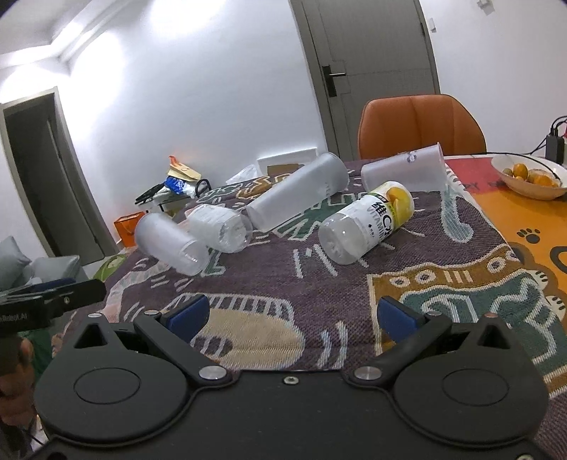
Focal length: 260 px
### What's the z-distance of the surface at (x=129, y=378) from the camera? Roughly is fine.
2 inches

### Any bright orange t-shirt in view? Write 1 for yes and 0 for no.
0

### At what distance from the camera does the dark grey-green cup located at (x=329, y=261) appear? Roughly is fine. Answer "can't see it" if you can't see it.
can't see it

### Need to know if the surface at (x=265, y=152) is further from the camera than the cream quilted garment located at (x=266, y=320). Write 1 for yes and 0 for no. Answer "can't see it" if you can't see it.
can't see it

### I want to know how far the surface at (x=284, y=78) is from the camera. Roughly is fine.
64 inches

